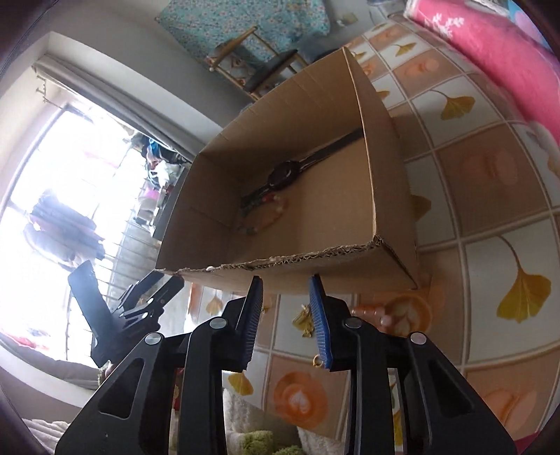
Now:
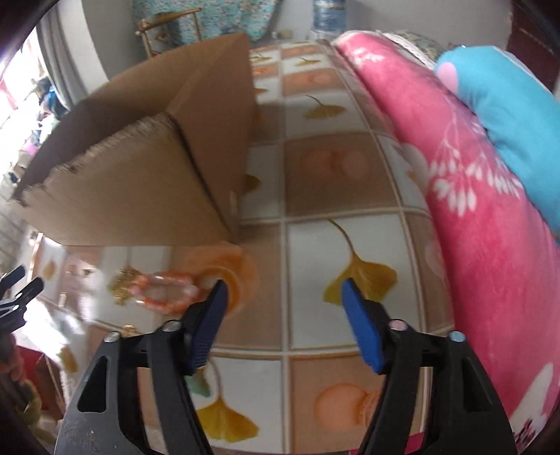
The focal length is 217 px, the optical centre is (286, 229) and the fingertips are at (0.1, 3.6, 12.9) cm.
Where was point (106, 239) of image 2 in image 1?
[282, 290]
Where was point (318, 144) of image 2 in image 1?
[467, 149]
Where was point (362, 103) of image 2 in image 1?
[483, 85]
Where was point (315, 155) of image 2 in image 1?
[470, 163]
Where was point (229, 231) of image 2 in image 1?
[412, 280]
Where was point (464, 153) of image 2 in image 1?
out of view
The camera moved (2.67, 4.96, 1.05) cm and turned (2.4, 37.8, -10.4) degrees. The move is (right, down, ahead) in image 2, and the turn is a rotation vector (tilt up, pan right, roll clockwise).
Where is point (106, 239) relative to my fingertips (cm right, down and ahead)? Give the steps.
Same point in image 1: (282, 290)
Lens distortion: large, but it has little effect on this depth
Corrected for the turn = (282, 290) rotated by (-2.4, -37.8, 10.4) degrees = (92, 302)
Disparity in y = 302 - 239 = 63 px
Pixels from centre = 302 - 229 = 73 px
Depth = (focal length * move down - pixels from centre * move ahead) / disparity = (217 * 4.96 - 73 * 1.05) / 63 = (1076.32 - 76.65) / 63 = 999.67 / 63 = 15.9 cm
Right of the camera: about -17.8 cm
Down from the camera: about 0.9 cm
Offset = (right, down, depth) - fingertips = (-17.8, 0.9, 15.9) - (0.1, 3.6, 12.9) = (-17.9, -2.7, 3.0) cm
Between the fingers? no
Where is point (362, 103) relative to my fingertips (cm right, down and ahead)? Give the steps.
Same point in image 1: (483, 85)
Lens distortion: large, but it has little effect on this depth
Corrected for the turn = (483, 85) rotated by (-2.4, -37.8, 10.4) degrees = (316, 151)
Disparity in y = 151 - 103 = 48 px
Pixels from centre = 151 - 229 = -78 px
Depth = (focal length * move down - pixels from centre * move ahead) / disparity = (217 * 4.96 - (-78) * 1.05) / 48 = (1076.32 - (-81.9)) / 48 = 1158.22 / 48 = 24.1 cm
Right of the camera: about 10.3 cm
Down from the camera: about -16.8 cm
Offset = (right, down, depth) - fingertips = (10.3, -16.8, 24.1) - (0.1, 3.6, 12.9) = (10.2, -20.4, 11.2) cm
Between the fingers? no
